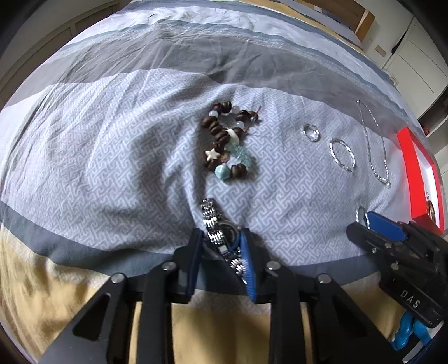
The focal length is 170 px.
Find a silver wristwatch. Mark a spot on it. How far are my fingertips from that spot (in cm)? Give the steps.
Where the fingertips would meet: pixel (221, 233), depth: about 13.1 cm
Silver wristwatch: pixel (223, 233), depth: about 10.9 cm
Ahead = object depth - fingertip depth = 10.9 - 13.1 = -2.2 cm
Right of the fingertips: about 0.1 cm
Down from the fingertips: about -0.6 cm
Total distance = sqrt(ahead^2 + right^2 + down^2) = sqrt((-2.2)^2 + 0.1^2 + (-0.6)^2) = 2.3 cm
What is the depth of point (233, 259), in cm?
10.1
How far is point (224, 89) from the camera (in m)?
0.153
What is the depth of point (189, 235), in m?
0.104
